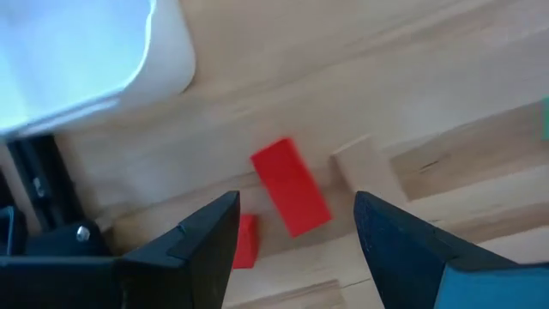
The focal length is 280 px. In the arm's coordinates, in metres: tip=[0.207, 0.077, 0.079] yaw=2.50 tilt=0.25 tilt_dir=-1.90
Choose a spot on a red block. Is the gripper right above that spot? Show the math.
Red block: at (285, 175)
Spot straight below the gripper: (301, 173)
Gap right in the image ≈ -0.010 m
Gap up in the image ≈ -0.001 m
Image right, in the arm's axes = (cos(yaw), sin(yaw)) = (cos(2.50), sin(2.50)) = (-0.801, 0.598)
Image up, in the arm's axes = (-sin(yaw), cos(yaw)) = (-0.598, -0.801)
Move = gap right × image right + gap up × image up = -0.010 × (-0.801, 0.598) + (-0.001) × (-0.598, -0.801) = (0.009, -0.005) m
Target = tip + move = (0.207, 0.077) + (0.009, -0.005) = (0.216, 0.072) m
Length of the move = √(0.009² + (-0.005)²) = 0.010 m
Lined up (within 0.02 m)? 0.010 < 0.02, so yes
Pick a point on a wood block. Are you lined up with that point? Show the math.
Wood block: at (363, 163)
Spot straight below the gripper: (301, 173)
Gap right in the image ≈ 0.045 m
Gap up in the image ≈ 0.004 m
Image right, in the arm's axes = (cos(yaw), sin(yaw)) = (cos(2.50), sin(2.50)) = (-0.801, 0.598)
Image up, in the arm's axes = (-sin(yaw), cos(yaw)) = (-0.598, -0.801)
Move = gap right × image right + gap up × image up = 0.045 × (-0.801, 0.598) + 0.004 × (-0.598, -0.801) = (-0.038, 0.024) m
Target = tip + move = (0.207, 0.077) + (-0.038, 0.024) = (0.169, 0.101) m
Length of the move = √((-0.038)² + 0.024²) = 0.045 m
Lined up (within 0.02 m)? 0.045 ≥ 0.02, so no
